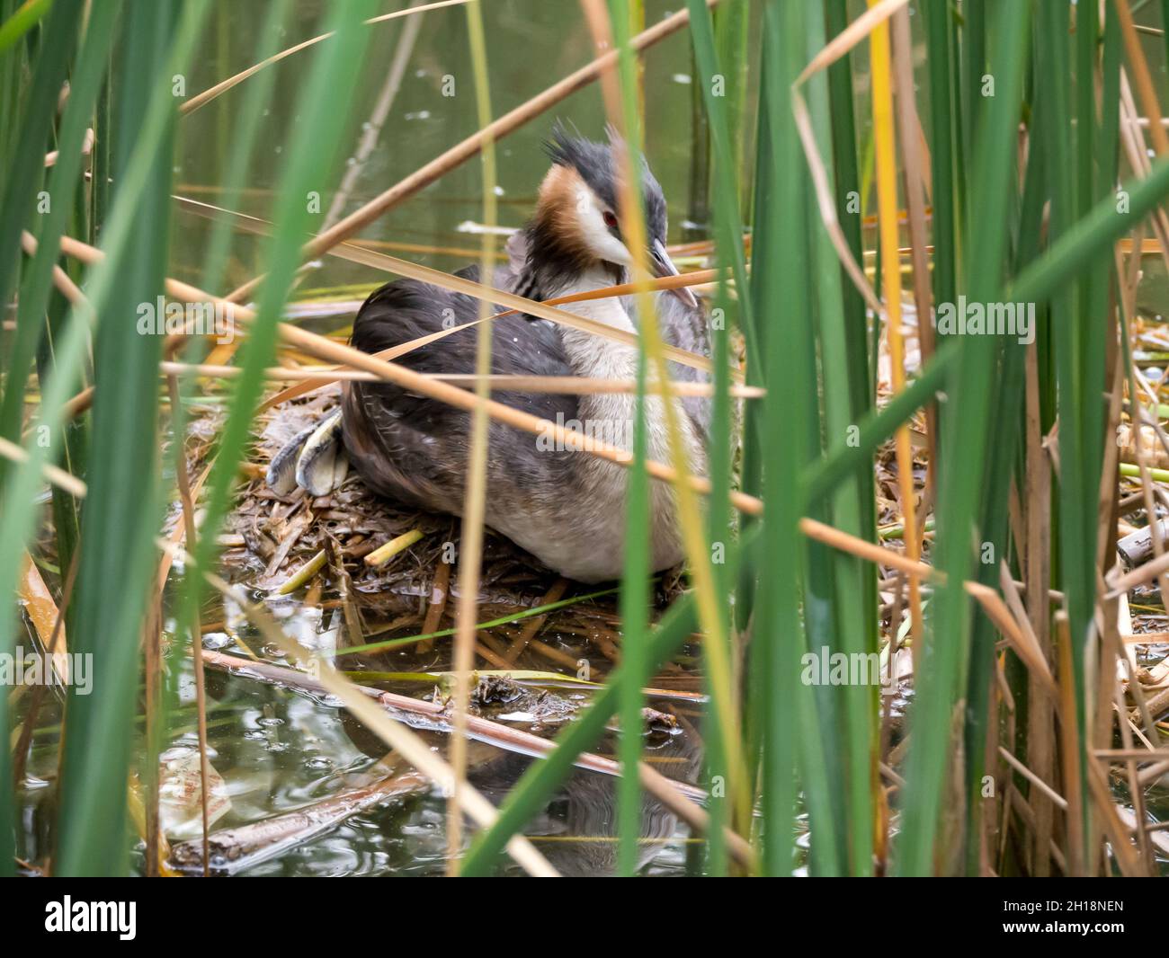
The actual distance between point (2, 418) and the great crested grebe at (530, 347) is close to 60cm.
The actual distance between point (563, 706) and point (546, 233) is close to 38cm.
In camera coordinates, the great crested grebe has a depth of 136cm.
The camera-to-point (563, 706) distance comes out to 119cm.
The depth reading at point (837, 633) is 84cm.
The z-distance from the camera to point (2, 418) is 80cm.
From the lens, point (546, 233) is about 140cm away.
